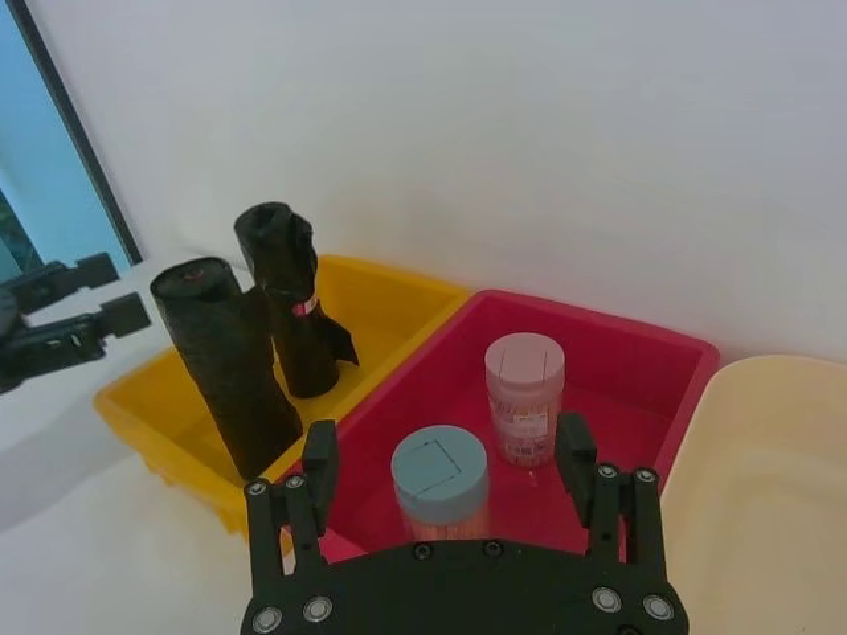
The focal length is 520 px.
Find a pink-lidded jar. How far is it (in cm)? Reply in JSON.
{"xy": [526, 389], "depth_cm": 31.1}
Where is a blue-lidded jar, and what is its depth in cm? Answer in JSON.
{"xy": [440, 483], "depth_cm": 25.2}
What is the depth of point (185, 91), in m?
0.53
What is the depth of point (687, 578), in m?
0.28
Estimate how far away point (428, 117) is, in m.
0.38
